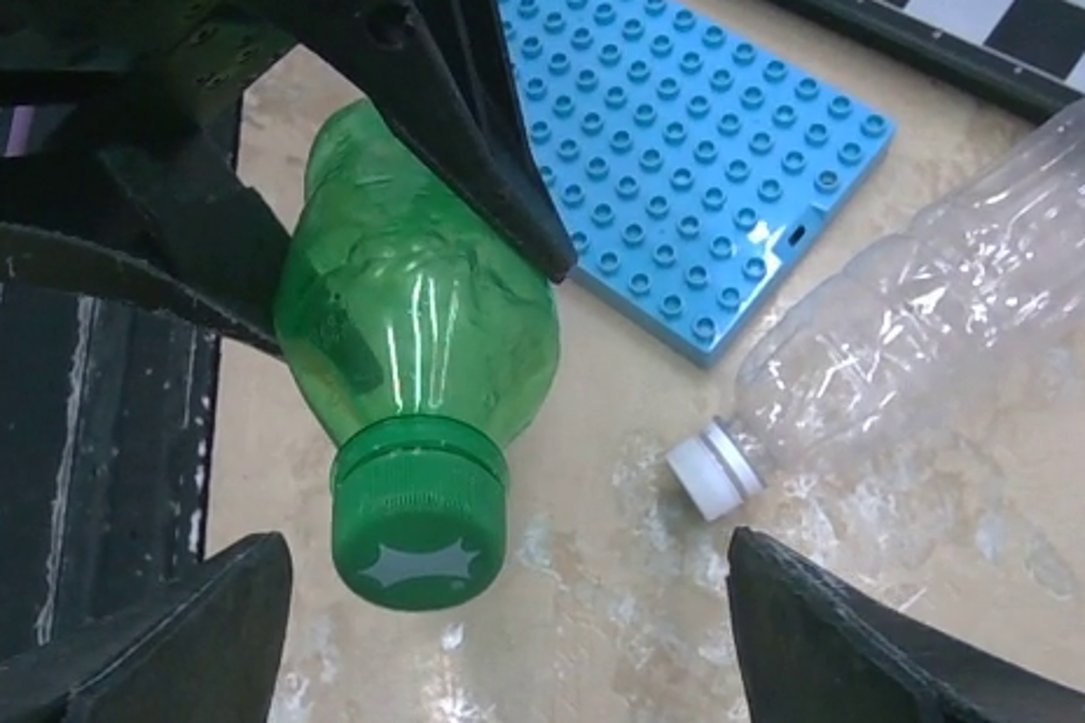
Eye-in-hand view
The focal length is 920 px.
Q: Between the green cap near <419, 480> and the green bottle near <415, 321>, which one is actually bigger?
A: The green bottle.
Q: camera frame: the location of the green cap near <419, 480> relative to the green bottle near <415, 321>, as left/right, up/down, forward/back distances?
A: Right by 0 inches, down by 1 inch, back by 1 inch.
